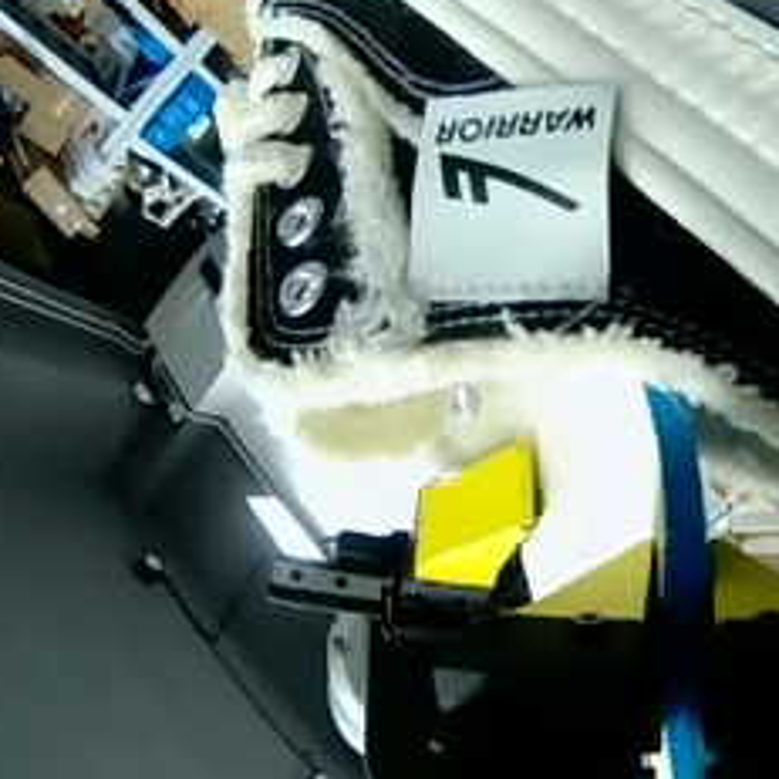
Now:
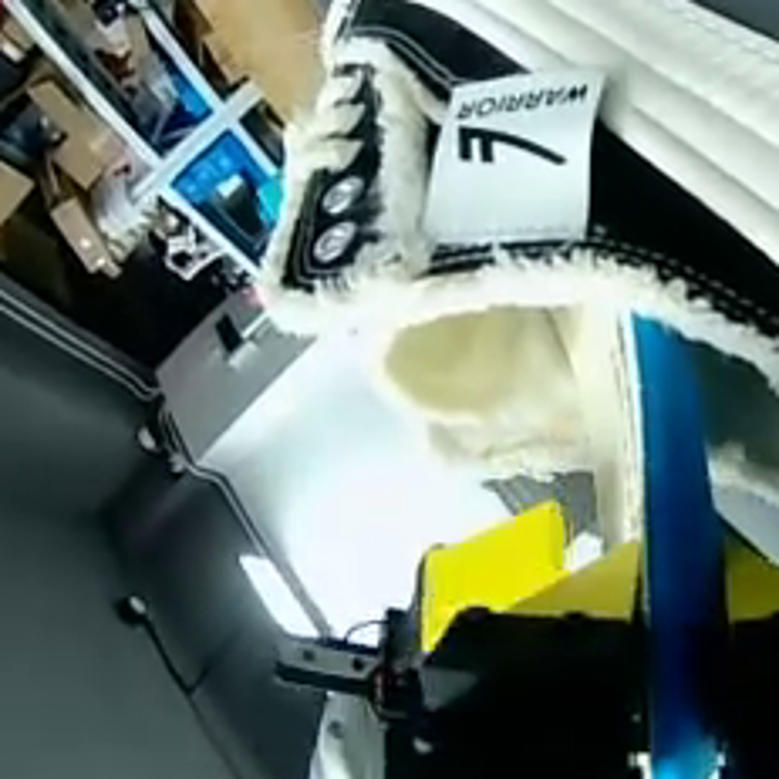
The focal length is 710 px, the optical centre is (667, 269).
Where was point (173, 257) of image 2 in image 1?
[150, 208]
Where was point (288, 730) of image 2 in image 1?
[307, 661]
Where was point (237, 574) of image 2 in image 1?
[247, 516]
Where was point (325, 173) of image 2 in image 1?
[273, 189]
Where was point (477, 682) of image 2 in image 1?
on the gripper
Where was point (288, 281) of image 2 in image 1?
[257, 344]
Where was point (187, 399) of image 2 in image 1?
[178, 346]
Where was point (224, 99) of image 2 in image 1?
[183, 42]
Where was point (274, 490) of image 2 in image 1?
[274, 425]
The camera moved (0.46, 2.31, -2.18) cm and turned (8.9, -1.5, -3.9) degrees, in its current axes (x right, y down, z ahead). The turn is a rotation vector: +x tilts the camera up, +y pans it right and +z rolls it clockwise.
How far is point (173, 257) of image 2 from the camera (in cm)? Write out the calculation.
Match in image 1: (150, 208)
Lens distortion: too large to triangulate
Depth by eye ≈ 276.5 cm
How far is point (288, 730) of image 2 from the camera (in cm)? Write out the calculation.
Match in image 1: (307, 661)
Lens distortion: too large to triangulate
Depth by eye ≈ 261.0 cm
